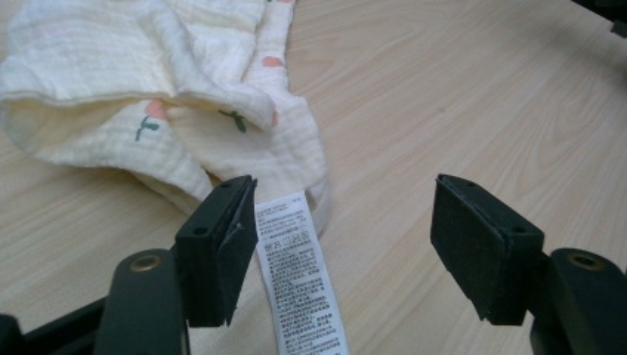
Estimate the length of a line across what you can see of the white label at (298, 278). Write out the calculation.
Actual size ≈ 3.1 cm
Endpoints: (265, 285), (328, 272)
Size in pixels = sqrt((328 - 265)^2 + (285 - 272)^2) = 64 px
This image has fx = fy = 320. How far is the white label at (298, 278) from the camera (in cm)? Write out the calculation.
Distance from the camera = focal length * actual size / size in pixels = 320 * 3.1 / 64 = 15.5 cm
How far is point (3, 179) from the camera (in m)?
0.151
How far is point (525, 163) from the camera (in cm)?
23.3
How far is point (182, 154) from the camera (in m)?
0.148
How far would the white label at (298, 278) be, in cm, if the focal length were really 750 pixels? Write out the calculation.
Distance from the camera = focal length * actual size / size in pixels = 750 * 3.1 / 64 = 36.3 cm
